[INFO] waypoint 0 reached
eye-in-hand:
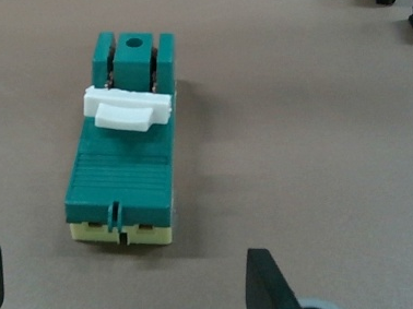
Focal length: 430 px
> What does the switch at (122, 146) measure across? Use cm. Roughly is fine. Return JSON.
{"answer_cm": 4}
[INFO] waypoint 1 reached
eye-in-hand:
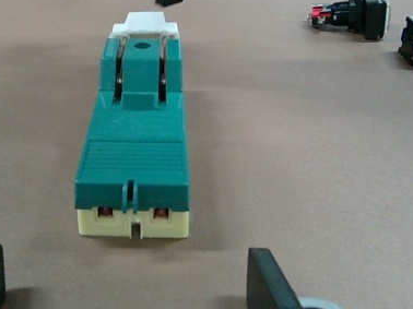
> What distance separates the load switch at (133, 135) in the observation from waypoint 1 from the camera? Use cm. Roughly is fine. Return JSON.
{"answer_cm": 18}
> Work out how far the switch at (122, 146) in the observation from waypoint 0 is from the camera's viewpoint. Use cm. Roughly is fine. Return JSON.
{"answer_cm": 19}
